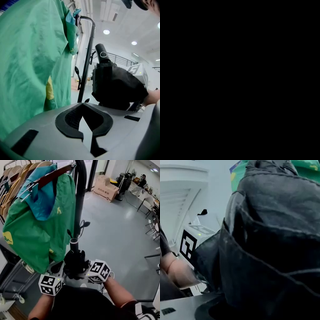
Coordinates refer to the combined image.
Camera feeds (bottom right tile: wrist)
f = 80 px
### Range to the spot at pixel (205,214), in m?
1.492 meters

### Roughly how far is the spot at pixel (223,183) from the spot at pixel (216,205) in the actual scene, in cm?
43.2 centimeters

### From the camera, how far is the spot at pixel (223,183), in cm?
131.9 centimeters

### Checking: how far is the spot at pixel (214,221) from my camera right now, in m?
1.526 meters

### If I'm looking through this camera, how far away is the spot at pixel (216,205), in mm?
1549 millimeters

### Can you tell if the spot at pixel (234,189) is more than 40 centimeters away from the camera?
No

